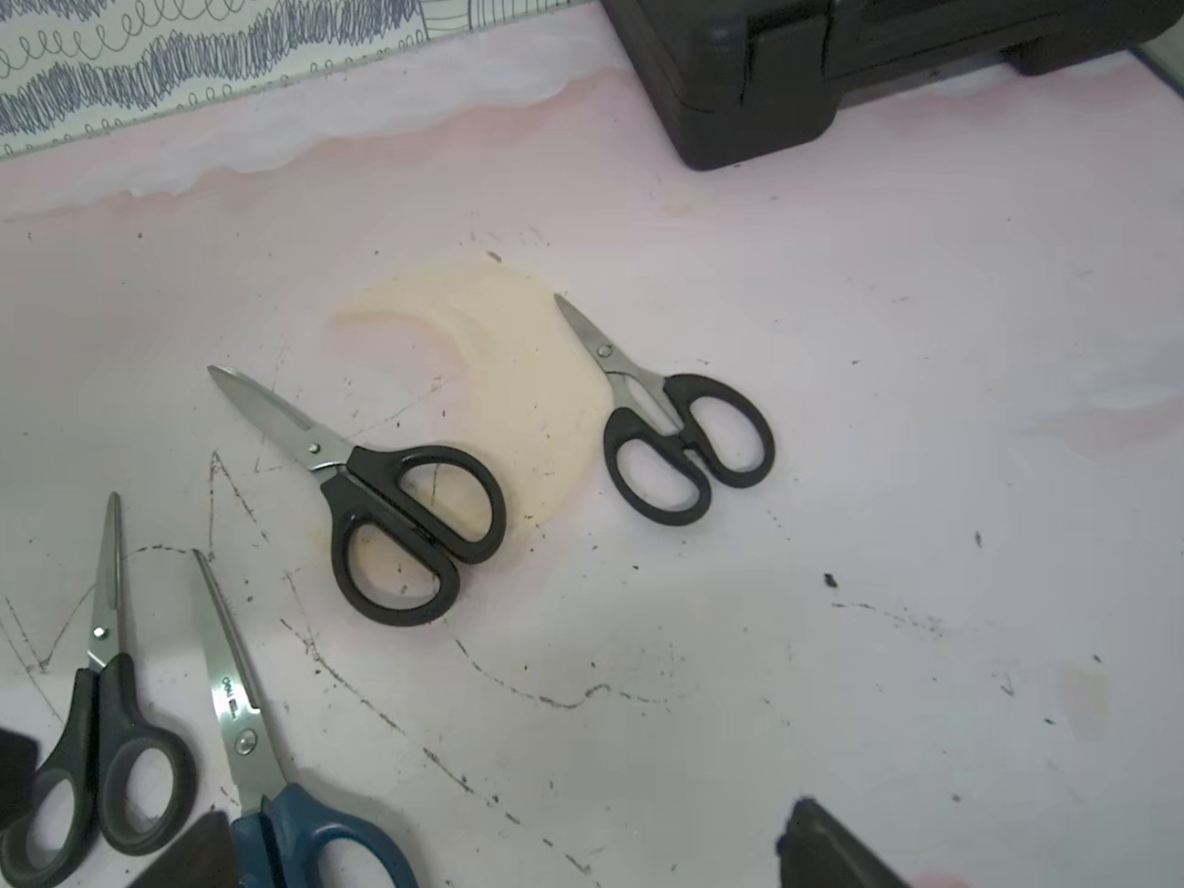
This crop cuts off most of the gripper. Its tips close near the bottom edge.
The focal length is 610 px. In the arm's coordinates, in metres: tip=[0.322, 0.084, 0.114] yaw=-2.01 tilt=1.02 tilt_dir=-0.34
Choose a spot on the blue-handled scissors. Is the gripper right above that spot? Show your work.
Blue-handled scissors: pixel (283, 830)
Going straight down, the gripper lands at: (560, 865)
Offset right in the picture: about -0.083 m
Offset up in the picture: about 0.008 m
Picture right, in the arm's axes = (cos(yaw), sin(yaw)) = (cos(-2.01), sin(-2.01)) = (-0.425, -0.905)
Picture up, in the arm's axes = (-sin(yaw), cos(yaw)) = (0.905, -0.425)
Move = offset right * picture right + offset up * picture up = -0.083 * (-0.425, -0.905) + 0.008 * (0.905, -0.425) = (0.043, 0.072) m
New position = tip + move = (0.322, 0.084) + (0.043, 0.072) = (0.365, 0.156) m
Length of the move = sqrt(0.043^2 + 0.072^2) = 0.084 m
Lined up (within 0.02 m)? 0.084 >= 0.02, so no
